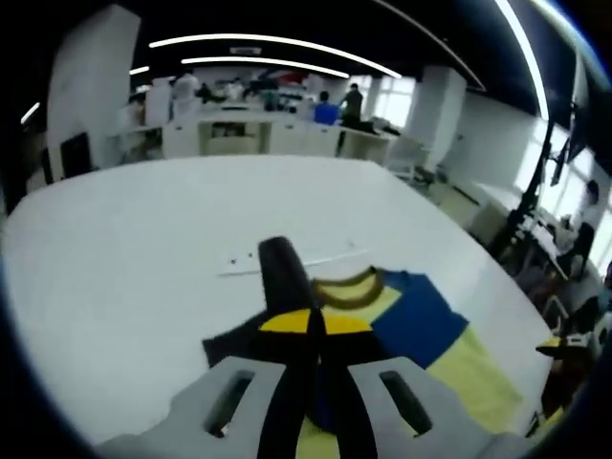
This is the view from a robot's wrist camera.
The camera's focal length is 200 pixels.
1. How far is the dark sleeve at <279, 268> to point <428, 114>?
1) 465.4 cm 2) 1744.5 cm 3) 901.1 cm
1
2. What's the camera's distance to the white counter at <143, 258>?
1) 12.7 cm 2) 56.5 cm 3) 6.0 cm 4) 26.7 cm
4
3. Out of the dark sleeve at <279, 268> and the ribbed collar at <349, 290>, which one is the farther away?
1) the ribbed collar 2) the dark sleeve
1
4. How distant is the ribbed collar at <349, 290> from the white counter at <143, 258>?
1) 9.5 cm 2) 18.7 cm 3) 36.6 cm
3
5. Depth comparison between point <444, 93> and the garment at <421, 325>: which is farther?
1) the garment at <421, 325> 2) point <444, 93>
2
